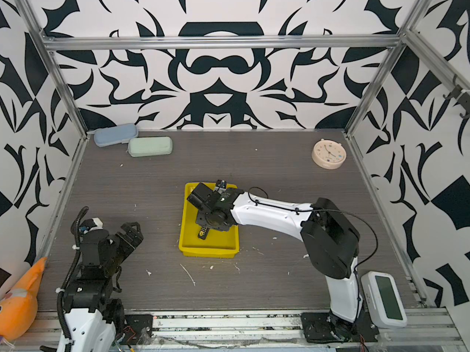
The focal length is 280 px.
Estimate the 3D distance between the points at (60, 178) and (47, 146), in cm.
14.7
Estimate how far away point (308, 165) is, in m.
1.123
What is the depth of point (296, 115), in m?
1.224
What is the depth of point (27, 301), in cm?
71.9
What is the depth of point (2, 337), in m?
0.670
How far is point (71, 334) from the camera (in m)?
0.509
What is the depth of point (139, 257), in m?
0.887
